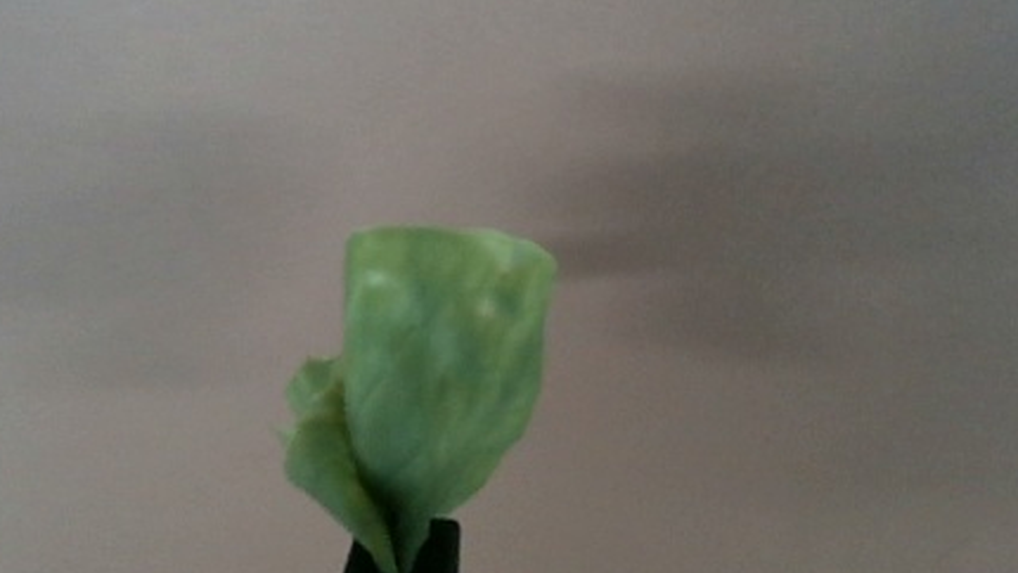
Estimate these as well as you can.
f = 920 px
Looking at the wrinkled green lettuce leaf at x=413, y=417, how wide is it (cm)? Around 3.3 centimetres, I'd say.
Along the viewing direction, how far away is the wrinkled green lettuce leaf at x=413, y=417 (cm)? Roughly 14.0 centimetres from the viewpoint.
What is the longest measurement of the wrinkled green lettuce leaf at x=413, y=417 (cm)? Looks like 5.0 centimetres.
